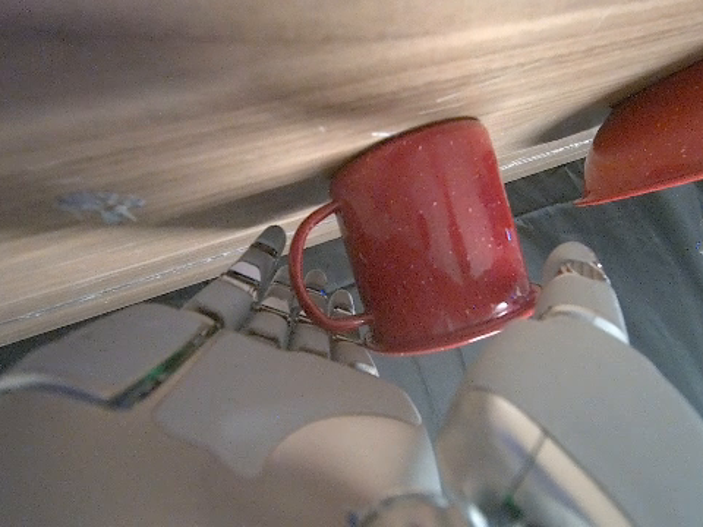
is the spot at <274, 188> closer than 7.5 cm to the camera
no
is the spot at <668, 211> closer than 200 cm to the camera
yes
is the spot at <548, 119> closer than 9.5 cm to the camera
no
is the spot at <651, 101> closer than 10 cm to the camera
no
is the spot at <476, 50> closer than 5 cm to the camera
no
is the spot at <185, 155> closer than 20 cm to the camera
yes
